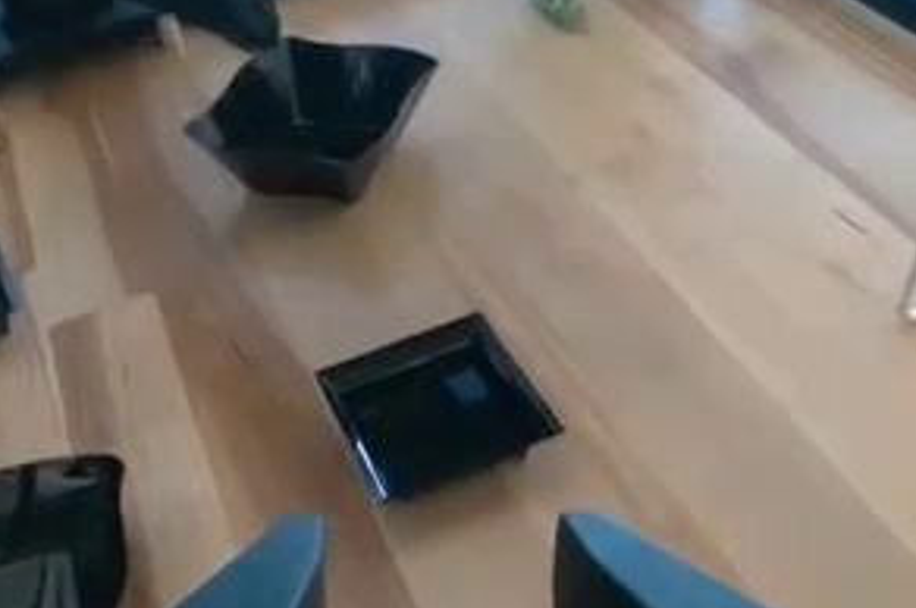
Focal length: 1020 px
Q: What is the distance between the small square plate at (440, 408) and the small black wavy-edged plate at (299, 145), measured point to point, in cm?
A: 17
